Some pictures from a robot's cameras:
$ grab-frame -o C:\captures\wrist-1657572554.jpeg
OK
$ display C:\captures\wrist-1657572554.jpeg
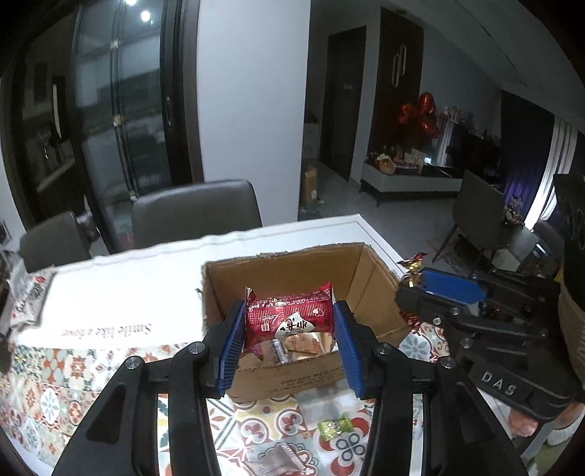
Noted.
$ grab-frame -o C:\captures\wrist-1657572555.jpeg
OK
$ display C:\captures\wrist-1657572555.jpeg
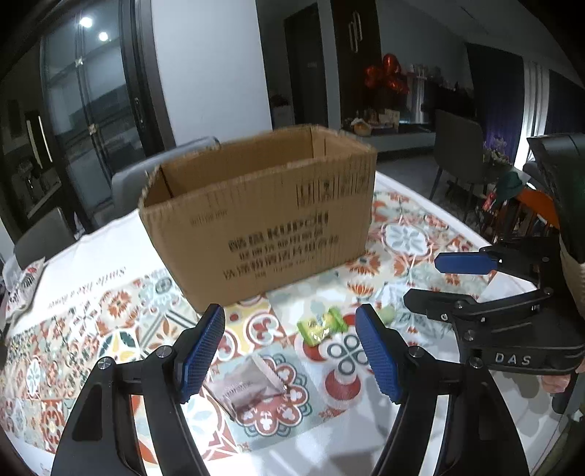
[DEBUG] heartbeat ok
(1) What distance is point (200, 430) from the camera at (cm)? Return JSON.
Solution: {"value_cm": 15.0}
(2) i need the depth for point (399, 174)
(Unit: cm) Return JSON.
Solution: {"value_cm": 211.5}
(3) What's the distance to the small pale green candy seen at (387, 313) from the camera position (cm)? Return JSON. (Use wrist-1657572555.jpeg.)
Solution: {"value_cm": 22.1}
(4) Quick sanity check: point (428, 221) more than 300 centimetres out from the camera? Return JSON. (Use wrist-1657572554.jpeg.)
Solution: {"value": false}
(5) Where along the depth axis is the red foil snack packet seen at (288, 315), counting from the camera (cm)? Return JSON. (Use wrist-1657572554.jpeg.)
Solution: {"value_cm": 11.3}
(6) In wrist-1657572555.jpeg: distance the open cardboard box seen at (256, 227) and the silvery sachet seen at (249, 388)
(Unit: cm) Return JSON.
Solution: {"value_cm": 14.5}
